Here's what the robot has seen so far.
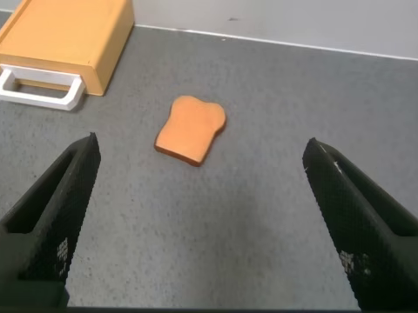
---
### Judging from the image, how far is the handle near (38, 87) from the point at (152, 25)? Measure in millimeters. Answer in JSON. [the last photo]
{"value_mm": 270}

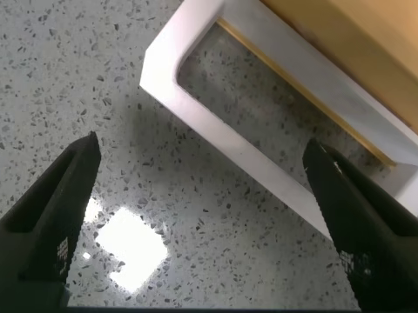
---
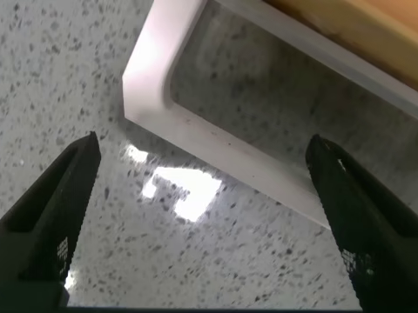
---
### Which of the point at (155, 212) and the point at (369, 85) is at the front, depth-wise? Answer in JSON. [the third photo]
{"value": "point at (369, 85)"}

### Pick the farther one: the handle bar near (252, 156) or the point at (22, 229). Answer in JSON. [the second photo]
{"value": "handle bar near (252, 156)"}

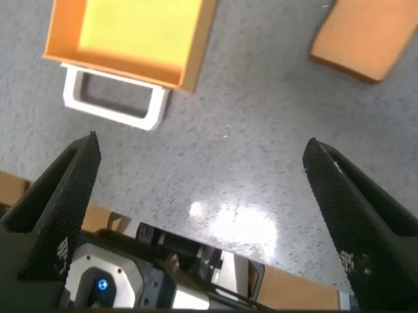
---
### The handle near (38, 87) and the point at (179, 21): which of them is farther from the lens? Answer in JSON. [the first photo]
{"value": "point at (179, 21)"}

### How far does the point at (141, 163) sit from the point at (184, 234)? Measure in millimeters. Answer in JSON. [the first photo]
{"value_mm": 133}

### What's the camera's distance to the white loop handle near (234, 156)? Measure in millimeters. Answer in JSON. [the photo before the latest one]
{"value_mm": 117}

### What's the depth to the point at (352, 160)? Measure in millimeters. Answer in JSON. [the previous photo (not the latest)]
{"value_mm": 104}

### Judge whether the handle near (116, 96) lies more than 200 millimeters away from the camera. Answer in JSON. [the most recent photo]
{"value": true}

